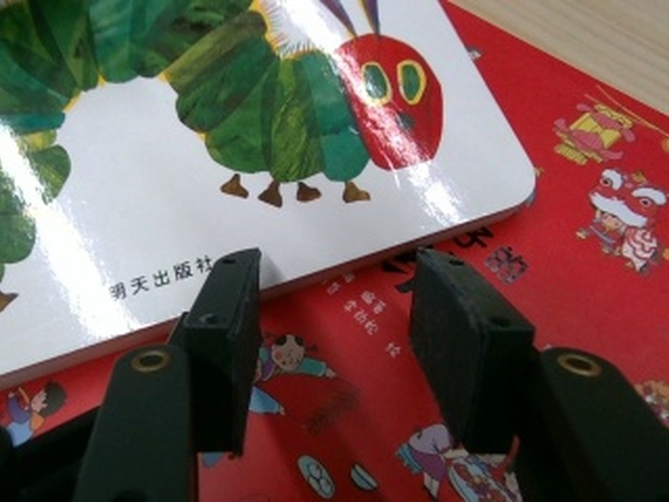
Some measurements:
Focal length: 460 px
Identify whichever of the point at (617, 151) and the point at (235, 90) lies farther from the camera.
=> The point at (617, 151)
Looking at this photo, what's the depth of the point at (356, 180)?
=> 4.0 in
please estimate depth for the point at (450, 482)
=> 3.8 in
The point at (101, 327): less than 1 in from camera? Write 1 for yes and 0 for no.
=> 0
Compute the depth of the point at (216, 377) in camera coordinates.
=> 2.6 in
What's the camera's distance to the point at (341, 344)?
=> 4.3 in
